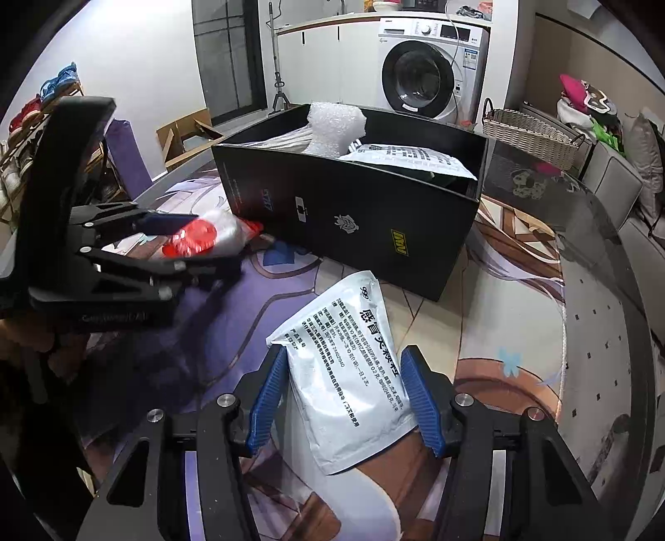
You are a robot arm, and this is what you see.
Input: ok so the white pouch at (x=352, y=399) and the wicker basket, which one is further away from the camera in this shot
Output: the wicker basket
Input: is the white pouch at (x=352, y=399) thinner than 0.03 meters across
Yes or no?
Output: no
